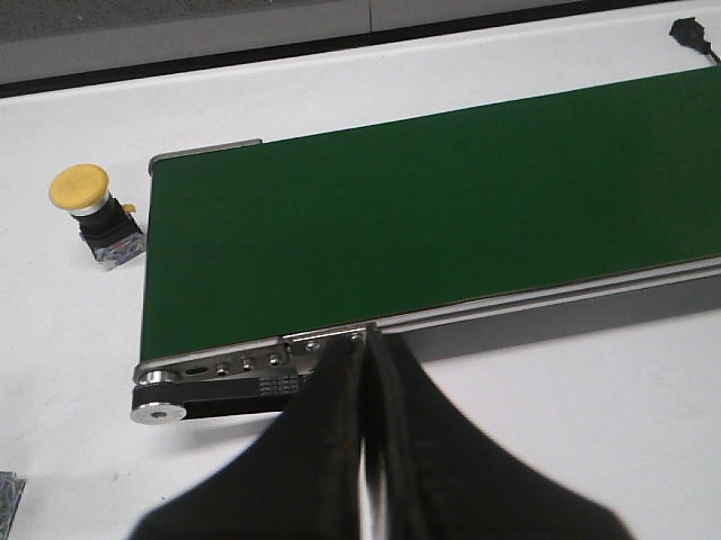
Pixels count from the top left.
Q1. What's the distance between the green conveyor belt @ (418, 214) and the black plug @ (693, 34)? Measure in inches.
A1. Around 14.4 in.

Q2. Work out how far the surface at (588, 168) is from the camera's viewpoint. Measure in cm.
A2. Estimated at 35.8 cm.

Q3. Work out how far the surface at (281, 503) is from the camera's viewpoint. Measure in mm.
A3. Its depth is about 57 mm.

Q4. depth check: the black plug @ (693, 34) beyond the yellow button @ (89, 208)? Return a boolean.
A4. True

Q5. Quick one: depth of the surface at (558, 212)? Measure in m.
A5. Looks like 0.339 m.

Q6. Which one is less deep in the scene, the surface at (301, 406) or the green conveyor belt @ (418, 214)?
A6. The surface at (301, 406) is closer to the camera.

